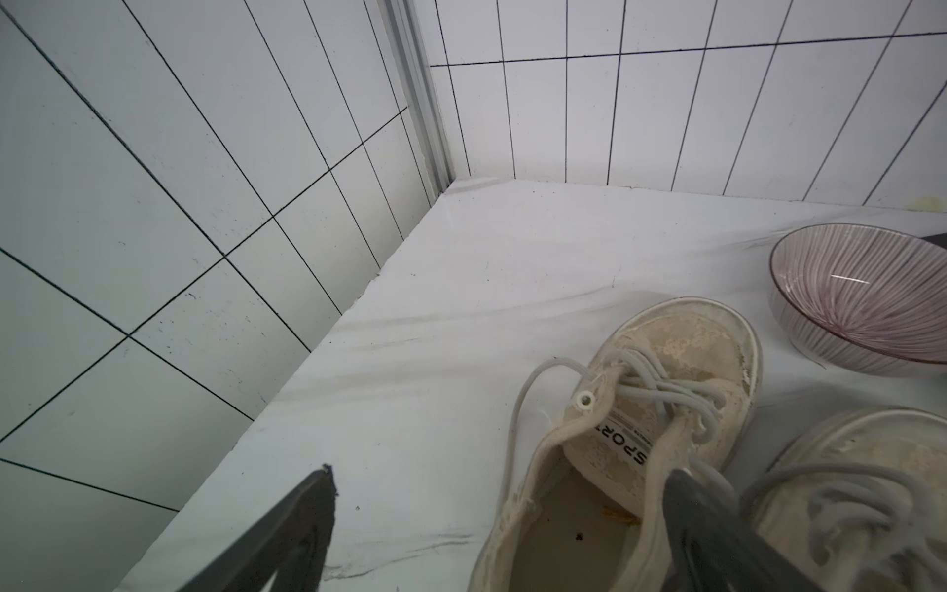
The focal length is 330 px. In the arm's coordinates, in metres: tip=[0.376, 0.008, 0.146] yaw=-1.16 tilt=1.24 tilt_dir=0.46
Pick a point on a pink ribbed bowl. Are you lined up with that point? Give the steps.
Pink ribbed bowl: at (861, 302)
Going straight down, the gripper lands at: (506, 533)
Offset right in the image ≈ 0.256 m
Offset up in the image ≈ 0.131 m
Image right, in the arm's axes = (cos(yaw), sin(yaw)) = (cos(-1.16), sin(-1.16)) = (0.399, -0.917)
Image up, in the arm's axes = (-sin(yaw), cos(yaw)) = (0.917, 0.399)
Move = offset right × image right + offset up × image up = 0.256 × (0.399, -0.917) + 0.131 × (0.917, 0.399) = (0.222, -0.182) m
Goal = tip + move = (0.376, 0.008) + (0.222, -0.182) = (0.598, -0.174) m
Length of the move = √(0.222² + (-0.182)²) = 0.287 m
Lined up (within 0.02 m)? 0.287 ≥ 0.02, so no
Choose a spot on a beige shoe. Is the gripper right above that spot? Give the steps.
Beige shoe: at (667, 390)
Going straight down, the gripper lands at: (506, 533)
Offset right in the image ≈ 0.081 m
Offset up in the image ≈ 0.051 m
Image right, in the arm's axes = (cos(yaw), sin(yaw)) = (cos(-1.16), sin(-1.16)) = (0.399, -0.917)
Image up, in the arm's axes = (-sin(yaw), cos(yaw)) = (0.917, 0.399)
Move = offset right × image right + offset up × image up = 0.081 × (0.399, -0.917) + 0.051 × (0.917, 0.399) = (0.079, -0.054) m
Goal = tip + move = (0.376, 0.008) + (0.079, -0.054) = (0.455, -0.046) m
Length of the move = √(0.079² + (-0.054)²) = 0.096 m
Lined up (within 0.02 m)? 0.096 ≥ 0.02, so no
